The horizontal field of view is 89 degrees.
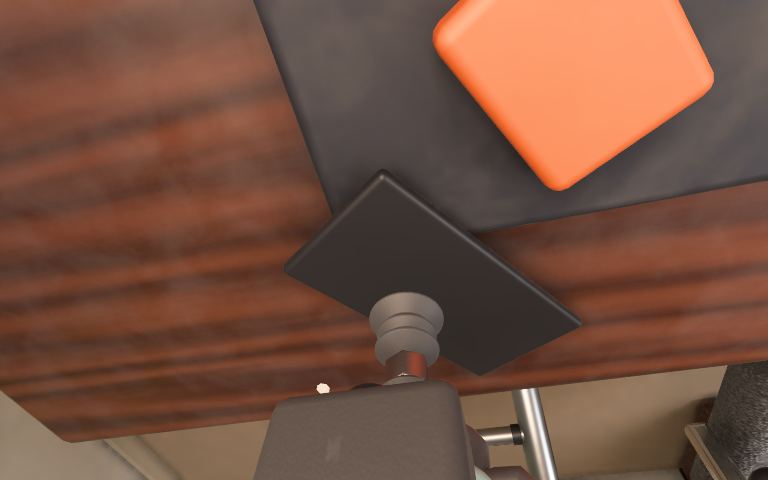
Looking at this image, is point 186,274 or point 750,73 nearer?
point 750,73

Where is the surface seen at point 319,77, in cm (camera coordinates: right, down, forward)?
(-3.2, -8.1, 19.6)

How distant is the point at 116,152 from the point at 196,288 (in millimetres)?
112

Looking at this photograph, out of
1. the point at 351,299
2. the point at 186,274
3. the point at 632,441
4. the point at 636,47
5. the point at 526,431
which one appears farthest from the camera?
the point at 632,441

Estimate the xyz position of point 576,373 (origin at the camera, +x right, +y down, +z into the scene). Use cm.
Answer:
(17.0, 11.8, 34.7)

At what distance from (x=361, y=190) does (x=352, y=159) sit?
20mm

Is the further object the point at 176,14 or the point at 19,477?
the point at 19,477

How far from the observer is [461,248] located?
0.238 metres

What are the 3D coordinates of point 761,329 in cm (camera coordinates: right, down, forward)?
(29.8, 7.1, 31.1)

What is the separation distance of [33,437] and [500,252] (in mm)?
1947

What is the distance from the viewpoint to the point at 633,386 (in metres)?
1.500

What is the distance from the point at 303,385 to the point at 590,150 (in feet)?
1.017

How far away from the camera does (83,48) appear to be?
213mm

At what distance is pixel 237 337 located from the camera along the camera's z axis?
336 mm

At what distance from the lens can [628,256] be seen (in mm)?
277

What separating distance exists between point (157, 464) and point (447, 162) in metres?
2.314

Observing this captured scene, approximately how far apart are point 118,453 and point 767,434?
2.246 meters

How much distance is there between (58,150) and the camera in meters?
0.246

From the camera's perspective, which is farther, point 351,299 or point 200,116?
point 351,299

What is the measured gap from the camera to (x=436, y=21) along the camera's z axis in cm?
18.1

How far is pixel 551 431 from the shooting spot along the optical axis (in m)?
1.683

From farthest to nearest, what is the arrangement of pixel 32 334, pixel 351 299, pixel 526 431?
1. pixel 526 431
2. pixel 32 334
3. pixel 351 299

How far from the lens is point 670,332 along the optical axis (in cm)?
31.6
